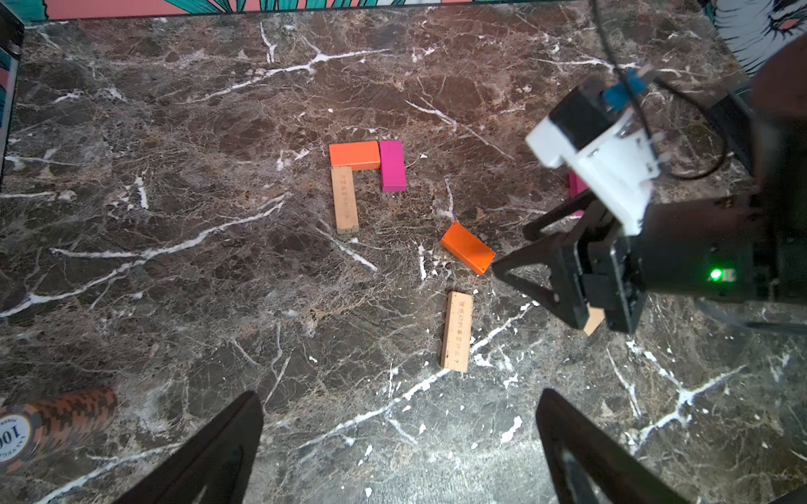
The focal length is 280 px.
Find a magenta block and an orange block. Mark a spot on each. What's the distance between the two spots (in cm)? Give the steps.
Magenta block: pixel (391, 166), depth ~ 34.6 cm
Orange block: pixel (354, 155), depth ~ 34.3 cm
Difference in the image plane ~ 4.7 cm
Depth difference = 34.6 - 34.3 = 0.3 cm
Total distance = sqrt(difference in the image plane**2 + depth difference**2) = sqrt(4.7**2 + 0.3**2) = 4.7 cm
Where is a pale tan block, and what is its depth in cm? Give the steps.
Position in the image: (345, 198)
Opposite edges: (341, 166), (348, 230)
Apparent size = sqrt((348 - 341)**2 + (230 - 166)**2) = 64 px
True size ~ 7.5 cm
Distance from the camera = focal length * true size / apparent size = 280 * 7.5 / 64 = 32.8 cm
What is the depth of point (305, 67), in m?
0.391
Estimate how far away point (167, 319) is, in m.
0.280
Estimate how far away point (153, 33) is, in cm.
37.4
